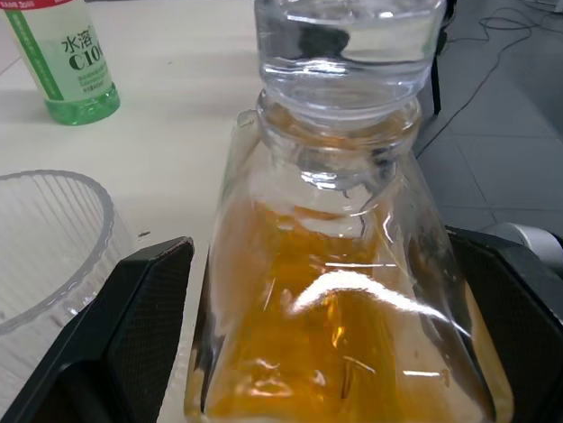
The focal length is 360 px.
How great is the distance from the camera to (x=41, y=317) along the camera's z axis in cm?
8.9

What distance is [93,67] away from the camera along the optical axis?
300 mm

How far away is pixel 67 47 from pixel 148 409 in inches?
12.10

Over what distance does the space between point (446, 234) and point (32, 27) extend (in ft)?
1.062

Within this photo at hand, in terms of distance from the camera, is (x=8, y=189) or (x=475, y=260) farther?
(x=8, y=189)

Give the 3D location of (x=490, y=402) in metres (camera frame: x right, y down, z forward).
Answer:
(0.039, 0.036, 0.066)

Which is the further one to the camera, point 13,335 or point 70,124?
point 70,124

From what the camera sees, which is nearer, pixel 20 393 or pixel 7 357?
pixel 20 393

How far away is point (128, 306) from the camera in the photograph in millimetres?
62

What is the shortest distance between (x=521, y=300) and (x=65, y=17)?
1.105 feet

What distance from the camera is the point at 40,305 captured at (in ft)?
0.294

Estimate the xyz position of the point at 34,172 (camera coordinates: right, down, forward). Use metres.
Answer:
(-0.093, -0.015, 0.132)

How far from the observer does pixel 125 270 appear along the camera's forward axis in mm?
70

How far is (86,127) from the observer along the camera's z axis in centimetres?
31.5

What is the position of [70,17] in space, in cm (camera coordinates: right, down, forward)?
(-16.5, -15.1, 27.2)

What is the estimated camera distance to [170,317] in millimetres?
80

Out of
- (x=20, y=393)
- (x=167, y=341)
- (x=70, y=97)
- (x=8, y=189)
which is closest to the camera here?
(x=20, y=393)

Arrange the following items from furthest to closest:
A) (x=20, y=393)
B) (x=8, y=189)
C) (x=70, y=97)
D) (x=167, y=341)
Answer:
(x=70, y=97) > (x=8, y=189) > (x=167, y=341) > (x=20, y=393)

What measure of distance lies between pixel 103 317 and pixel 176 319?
0.085ft

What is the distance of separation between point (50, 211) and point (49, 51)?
208 mm

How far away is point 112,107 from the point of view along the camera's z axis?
32.9cm

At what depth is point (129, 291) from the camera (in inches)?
2.56

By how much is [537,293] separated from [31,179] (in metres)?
0.158
